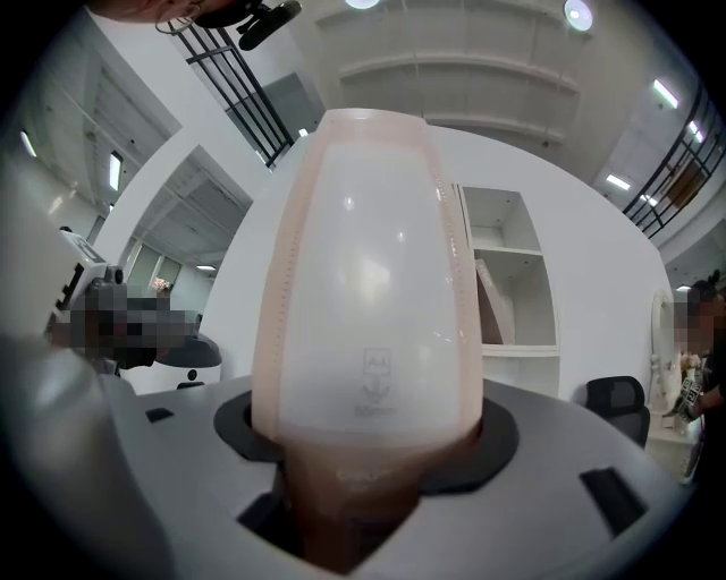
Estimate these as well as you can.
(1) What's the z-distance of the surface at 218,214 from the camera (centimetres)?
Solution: 169.1 cm from the camera.
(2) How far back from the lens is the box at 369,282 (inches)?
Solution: Estimated at 2.8 in.
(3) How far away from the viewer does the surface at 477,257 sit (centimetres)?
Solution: That's 48.1 cm.
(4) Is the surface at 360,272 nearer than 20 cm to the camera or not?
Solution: Yep.
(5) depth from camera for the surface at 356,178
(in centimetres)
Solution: Around 8.2 cm.
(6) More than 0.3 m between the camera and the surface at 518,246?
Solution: Yep.
